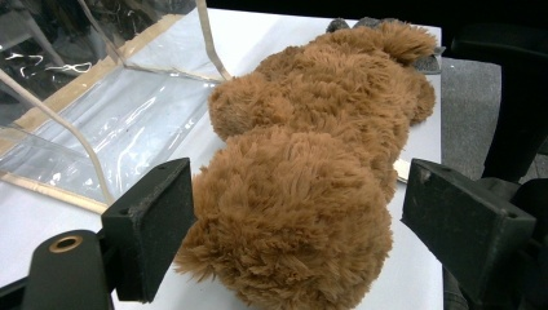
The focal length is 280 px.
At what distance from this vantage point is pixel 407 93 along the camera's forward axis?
0.754ft

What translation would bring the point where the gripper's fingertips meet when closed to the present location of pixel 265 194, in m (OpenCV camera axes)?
(-0.014, 0.014, 0.042)

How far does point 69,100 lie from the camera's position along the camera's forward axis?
425 millimetres

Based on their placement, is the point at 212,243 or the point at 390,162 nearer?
the point at 212,243

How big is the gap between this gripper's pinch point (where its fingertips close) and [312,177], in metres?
0.04

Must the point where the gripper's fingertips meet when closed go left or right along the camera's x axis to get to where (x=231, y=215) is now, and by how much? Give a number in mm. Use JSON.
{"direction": "left", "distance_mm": 33}

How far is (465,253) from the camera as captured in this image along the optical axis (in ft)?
0.25

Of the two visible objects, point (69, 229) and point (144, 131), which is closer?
point (69, 229)

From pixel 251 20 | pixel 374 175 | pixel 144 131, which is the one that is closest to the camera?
pixel 374 175

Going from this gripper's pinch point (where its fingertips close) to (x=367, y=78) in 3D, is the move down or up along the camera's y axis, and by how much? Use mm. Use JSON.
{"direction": "up", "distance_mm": 66}

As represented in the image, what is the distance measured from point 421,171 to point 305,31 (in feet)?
1.58

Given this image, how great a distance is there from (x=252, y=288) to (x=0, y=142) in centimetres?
41.8

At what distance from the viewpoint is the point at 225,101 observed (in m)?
0.24

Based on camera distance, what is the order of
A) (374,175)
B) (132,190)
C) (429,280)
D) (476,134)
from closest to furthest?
1. (132,190)
2. (374,175)
3. (429,280)
4. (476,134)

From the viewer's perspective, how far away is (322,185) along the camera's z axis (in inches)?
5.97

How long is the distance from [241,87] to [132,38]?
286 mm

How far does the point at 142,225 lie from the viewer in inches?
2.60

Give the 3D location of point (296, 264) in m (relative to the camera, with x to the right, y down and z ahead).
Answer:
(0.012, 0.057, 0.146)

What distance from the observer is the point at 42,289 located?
0.05 m

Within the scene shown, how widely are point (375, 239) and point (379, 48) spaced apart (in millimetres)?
157

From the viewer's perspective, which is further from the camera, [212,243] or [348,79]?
[348,79]

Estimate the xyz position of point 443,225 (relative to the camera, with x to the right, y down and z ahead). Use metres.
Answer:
(0.051, 0.021, 0.083)

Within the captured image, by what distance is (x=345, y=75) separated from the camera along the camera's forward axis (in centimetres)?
20.9

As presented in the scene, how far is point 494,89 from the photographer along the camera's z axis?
1356mm

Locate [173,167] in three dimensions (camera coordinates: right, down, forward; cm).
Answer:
(-3.2, 0.4, 9.0)

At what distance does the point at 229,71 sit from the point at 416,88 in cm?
29.1
